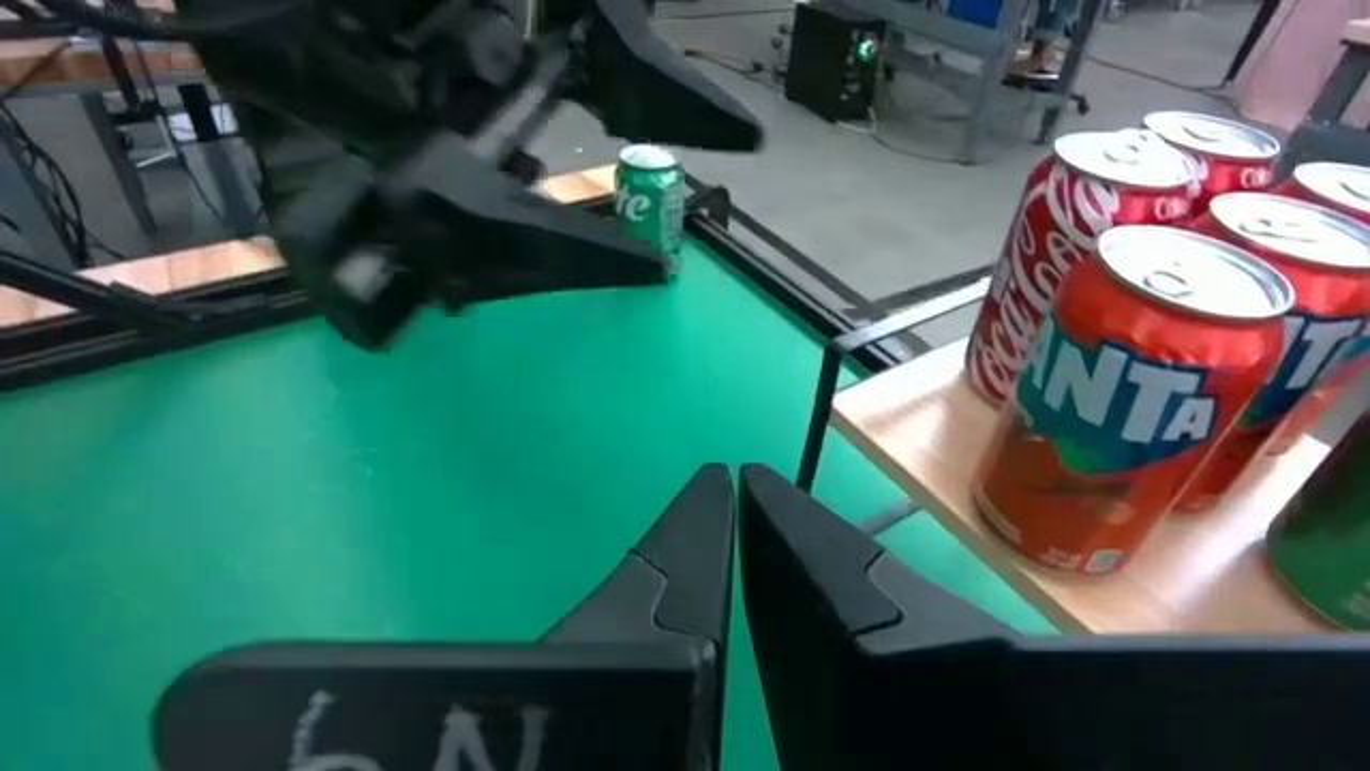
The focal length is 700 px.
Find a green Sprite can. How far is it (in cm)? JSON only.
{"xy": [649, 178], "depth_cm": 62.4}
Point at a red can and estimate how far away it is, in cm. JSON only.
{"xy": [1109, 180], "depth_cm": 26.7}
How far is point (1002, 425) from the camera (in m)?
0.266
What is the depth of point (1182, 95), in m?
3.598
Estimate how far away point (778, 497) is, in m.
0.091
